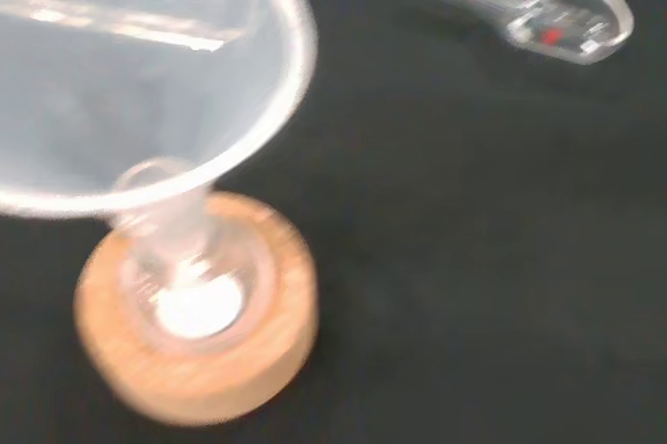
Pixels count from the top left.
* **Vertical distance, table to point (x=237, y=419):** 0.0 cm.
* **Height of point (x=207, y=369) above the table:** 2.6 cm.
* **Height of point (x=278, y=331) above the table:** 2.7 cm.
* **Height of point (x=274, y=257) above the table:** 2.9 cm.
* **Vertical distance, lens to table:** 29.3 cm.
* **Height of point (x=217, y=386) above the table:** 2.5 cm.
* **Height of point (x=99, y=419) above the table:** 0.0 cm.
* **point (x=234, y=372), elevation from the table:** 2.5 cm.
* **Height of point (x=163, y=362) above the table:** 2.7 cm.
